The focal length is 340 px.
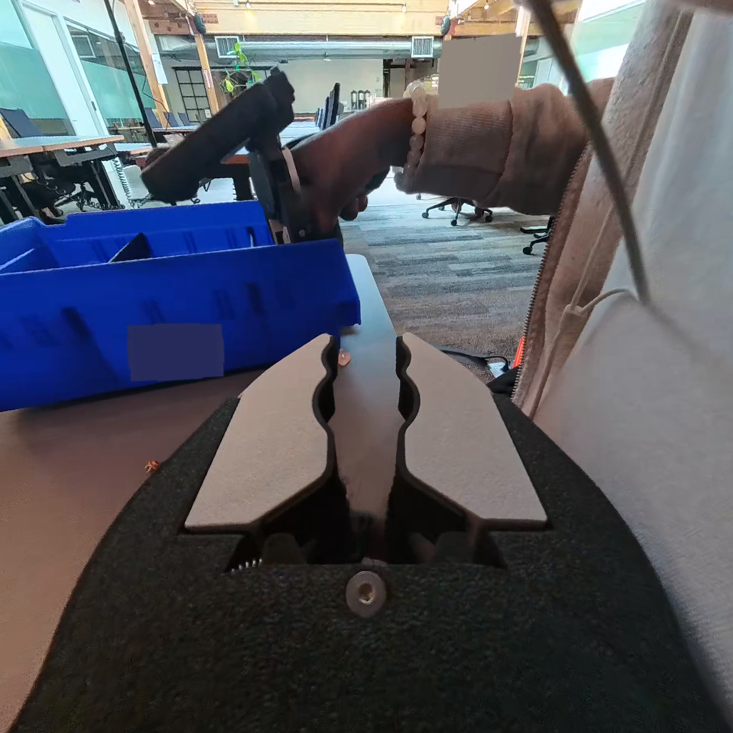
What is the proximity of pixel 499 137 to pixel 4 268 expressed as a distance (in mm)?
433

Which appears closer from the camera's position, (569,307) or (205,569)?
(205,569)

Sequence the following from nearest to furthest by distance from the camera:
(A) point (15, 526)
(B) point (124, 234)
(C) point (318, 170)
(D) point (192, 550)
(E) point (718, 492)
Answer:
1. (D) point (192, 550)
2. (E) point (718, 492)
3. (A) point (15, 526)
4. (C) point (318, 170)
5. (B) point (124, 234)

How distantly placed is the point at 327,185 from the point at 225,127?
8.3cm

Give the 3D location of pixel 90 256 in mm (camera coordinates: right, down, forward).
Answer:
(-307, -124, 375)

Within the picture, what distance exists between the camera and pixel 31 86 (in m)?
4.238

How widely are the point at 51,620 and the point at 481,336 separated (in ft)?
5.435

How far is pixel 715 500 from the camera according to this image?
10.9 centimetres

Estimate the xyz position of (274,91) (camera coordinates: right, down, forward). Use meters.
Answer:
(-0.068, -0.206, 0.247)

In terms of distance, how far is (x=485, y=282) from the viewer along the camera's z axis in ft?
7.052

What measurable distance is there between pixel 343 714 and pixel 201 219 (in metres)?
0.453

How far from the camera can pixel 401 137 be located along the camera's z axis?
270 millimetres

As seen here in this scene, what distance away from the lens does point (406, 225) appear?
3.292 meters

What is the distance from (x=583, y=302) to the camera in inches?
8.29

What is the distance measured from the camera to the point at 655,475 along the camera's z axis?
0.426ft

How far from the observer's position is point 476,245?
108.31 inches

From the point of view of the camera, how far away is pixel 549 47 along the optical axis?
0.395ft

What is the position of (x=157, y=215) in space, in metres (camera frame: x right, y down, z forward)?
(-0.234, -0.171, 0.376)

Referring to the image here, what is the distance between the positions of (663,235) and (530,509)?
0.473ft

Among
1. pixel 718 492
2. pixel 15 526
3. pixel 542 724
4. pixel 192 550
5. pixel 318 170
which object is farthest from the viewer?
pixel 318 170

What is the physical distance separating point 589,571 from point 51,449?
31.4 cm

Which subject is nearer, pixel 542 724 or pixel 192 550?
pixel 542 724

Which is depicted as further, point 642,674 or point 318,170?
point 318,170
